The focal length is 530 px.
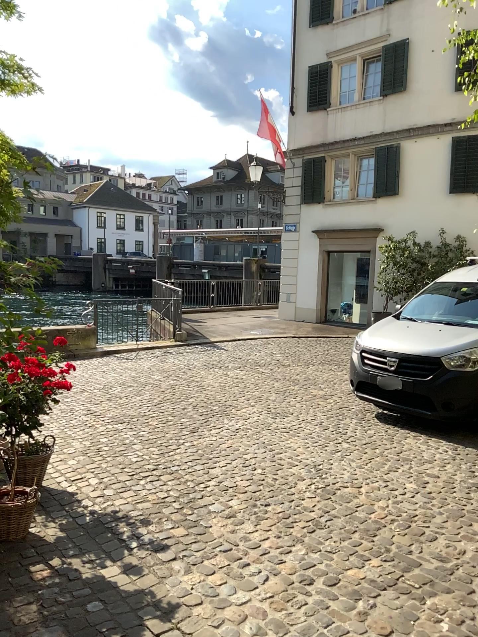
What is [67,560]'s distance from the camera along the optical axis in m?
2.87

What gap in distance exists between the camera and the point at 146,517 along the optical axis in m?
3.35

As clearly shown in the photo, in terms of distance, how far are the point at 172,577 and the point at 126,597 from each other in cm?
25

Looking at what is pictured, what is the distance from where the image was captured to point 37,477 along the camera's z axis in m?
3.30

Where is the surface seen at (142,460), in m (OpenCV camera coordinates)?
(-0.81, 1.18, 4.34)

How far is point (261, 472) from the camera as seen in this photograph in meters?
4.11

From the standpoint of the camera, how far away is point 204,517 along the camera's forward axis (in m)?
3.34

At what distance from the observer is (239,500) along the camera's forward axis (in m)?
3.60

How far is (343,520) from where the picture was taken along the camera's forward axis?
10.9 feet

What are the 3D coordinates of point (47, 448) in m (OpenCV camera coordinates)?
(-1.22, 0.83, 3.36)

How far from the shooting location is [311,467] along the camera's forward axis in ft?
13.8

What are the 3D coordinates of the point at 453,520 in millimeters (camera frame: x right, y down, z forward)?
(1351, 1290, 3355)

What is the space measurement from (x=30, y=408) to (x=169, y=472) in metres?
1.32

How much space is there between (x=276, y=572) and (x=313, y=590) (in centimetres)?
23

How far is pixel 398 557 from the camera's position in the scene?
2889 millimetres
